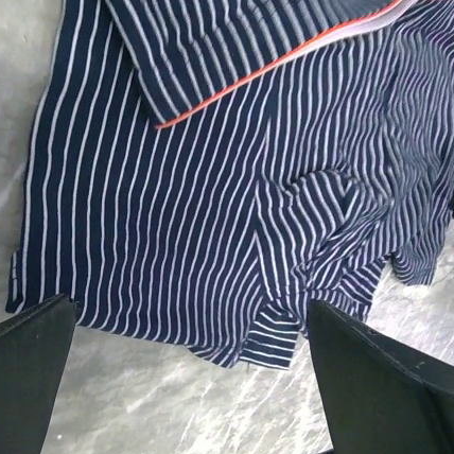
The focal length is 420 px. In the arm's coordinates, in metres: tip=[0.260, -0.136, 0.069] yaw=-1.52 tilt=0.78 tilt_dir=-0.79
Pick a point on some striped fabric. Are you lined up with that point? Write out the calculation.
Striped fabric: pixel (194, 233)
Spot straight below the gripper: (120, 256)
Gap right in the image ≈ 0.041 m
Gap up in the image ≈ 0.003 m
Image right, in the arm's axes = (cos(yaw), sin(yaw)) = (cos(-1.52), sin(-1.52)) = (0.051, -0.999)
Image up, in the arm's axes = (-sin(yaw), cos(yaw)) = (0.999, 0.051)
Move = gap right · image right + gap up · image up = 0.041 · (0.051, -0.999) + 0.003 · (0.999, 0.051) = (0.005, -0.041) m
Goal = tip + move = (0.260, -0.136) + (0.005, -0.041) = (0.265, -0.177) m
Length of the move = √(0.005² + (-0.041)²) = 0.041 m
Lined up (within 0.02 m)? 0.041 ≥ 0.02, so no
